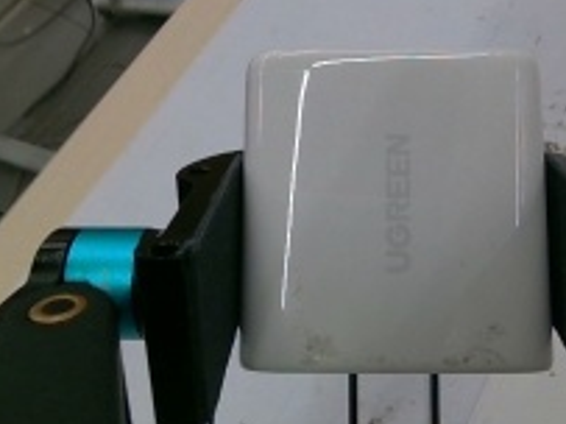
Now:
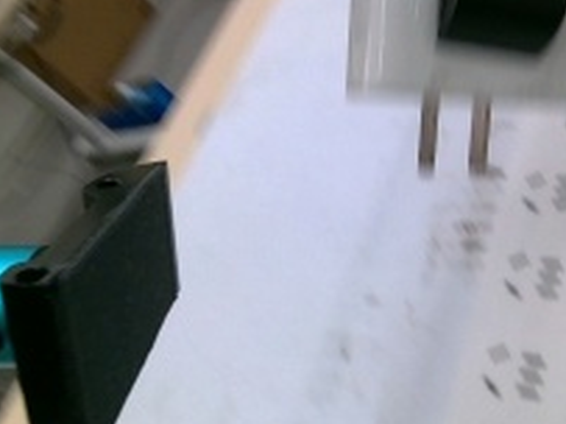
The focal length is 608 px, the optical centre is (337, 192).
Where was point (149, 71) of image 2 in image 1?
out of view
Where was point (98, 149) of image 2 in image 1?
[115, 4]
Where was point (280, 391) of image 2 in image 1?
hidden
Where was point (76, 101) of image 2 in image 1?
out of view
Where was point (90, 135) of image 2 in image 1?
out of view
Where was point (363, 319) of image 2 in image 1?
hidden
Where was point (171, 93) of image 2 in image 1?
out of view
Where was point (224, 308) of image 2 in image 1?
hidden
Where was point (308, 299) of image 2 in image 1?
hidden
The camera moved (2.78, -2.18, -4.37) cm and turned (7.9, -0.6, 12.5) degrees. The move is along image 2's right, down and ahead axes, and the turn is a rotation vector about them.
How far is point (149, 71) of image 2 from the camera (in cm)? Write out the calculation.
Match in image 1: out of view, so can't triangulate
Depth ≈ 234.8 cm
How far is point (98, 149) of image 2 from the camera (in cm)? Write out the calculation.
Match in image 1: (115, 4)
Lens distortion: small
Corrected for the turn = (115, 4) rotated by (-7.9, 0.6, -12.5) degrees = (103, 142)
Parallax in y = 142 − 149 = -7 px, too small to triangulate
Depth ≈ 217.0 cm
